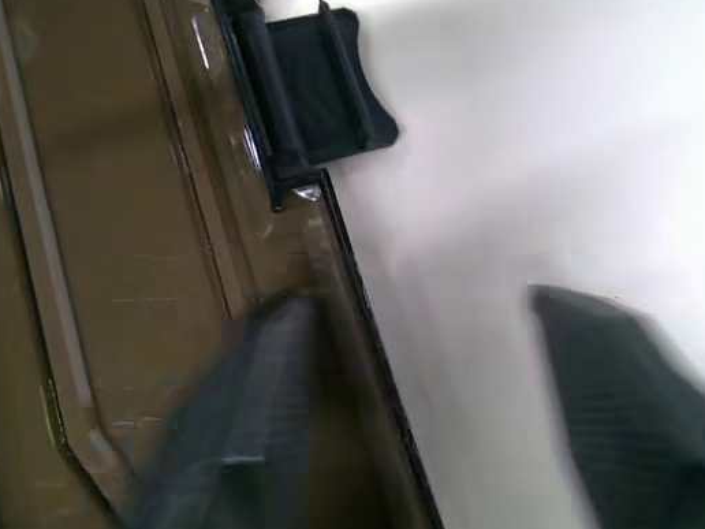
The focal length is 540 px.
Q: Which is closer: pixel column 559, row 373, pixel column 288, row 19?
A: Pretty sure it's pixel column 559, row 373.
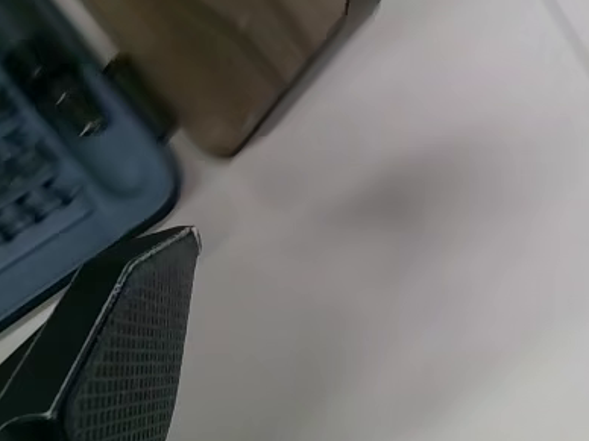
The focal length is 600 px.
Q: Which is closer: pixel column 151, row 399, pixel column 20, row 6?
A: Pretty sure it's pixel column 151, row 399.
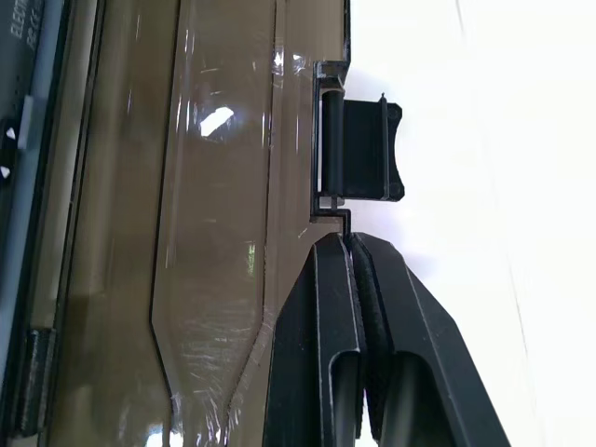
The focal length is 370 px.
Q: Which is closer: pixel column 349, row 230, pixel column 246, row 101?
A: Pretty sure it's pixel column 349, row 230.
